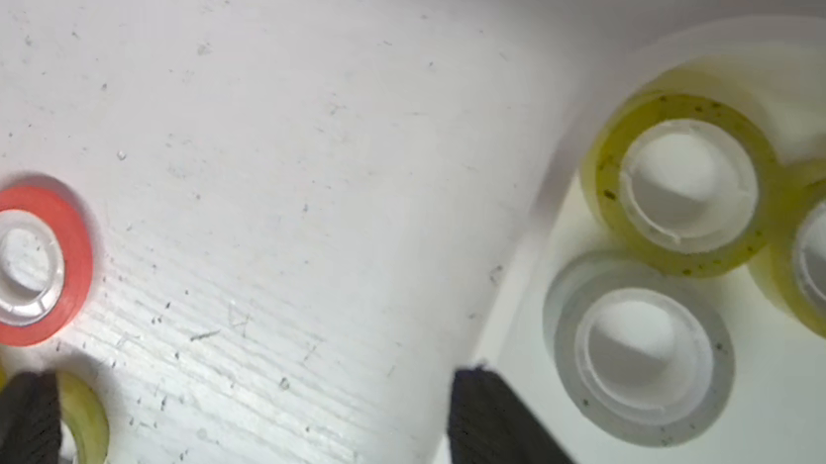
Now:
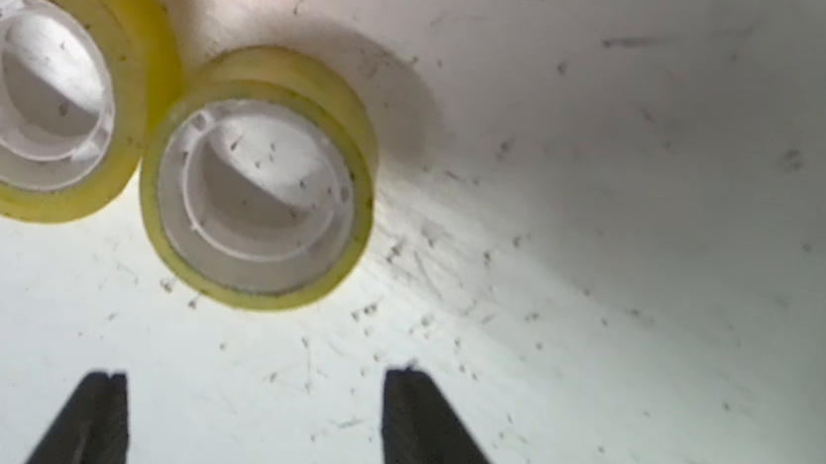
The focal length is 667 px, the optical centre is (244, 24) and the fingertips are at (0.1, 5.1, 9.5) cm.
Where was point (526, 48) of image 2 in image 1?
[159, 348]
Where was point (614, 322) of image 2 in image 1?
out of view
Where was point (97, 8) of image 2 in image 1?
out of view
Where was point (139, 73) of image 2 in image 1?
out of view
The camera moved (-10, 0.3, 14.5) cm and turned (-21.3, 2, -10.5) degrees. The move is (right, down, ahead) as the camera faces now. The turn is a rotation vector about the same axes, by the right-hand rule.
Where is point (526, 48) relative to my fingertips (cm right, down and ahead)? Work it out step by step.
Same point in image 1: (159, 348)
Lens distortion: small
Without the rotation = (159, 348) rotated by (21.3, -2, 10.5) degrees = (113, 60)
Shift in x = 113 - 526 = -413 px
Pixels from centre = 113 - 244 = -131 px
Depth = (focal length × move right - pixels from centre × move ahead) / shift = (667 × (-10) - (-131) × 14.5) / (-413) = (-6670 - (-1899.5)) / (-413) = -4770.5 / (-413) = 11.6 cm
Right of the camera = (x - centre x) × depth / focal length = (526 - 244) × 11.6 / 667 = 4.9 cm
Down from the camera = (y - centre y) × depth / focal length = (48 - 24) × 11.6 / 667 = 0.4 cm
From the fingertips = (right, down, depth) - fingertips = (4.9, 0.4, 11.6) - (0.1, 5.1, 9.5) = (4.8, -4.7, 2.1) cm
Between the fingers? no
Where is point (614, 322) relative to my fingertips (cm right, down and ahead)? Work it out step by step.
Same point in image 1: out of view, so can't triangulate
Depth by eye ≈ 12.5 cm
Right of the camera ≈ 6.9 cm
Down from the camera ≈ 5.2 cm
From the fingertips = (right, down, depth) - fingertips = (6.9, 5.2, 12.5) - (0.1, 5.1, 9.5) = (6.8, 0.1, 3.0) cm
Between the fingers? no
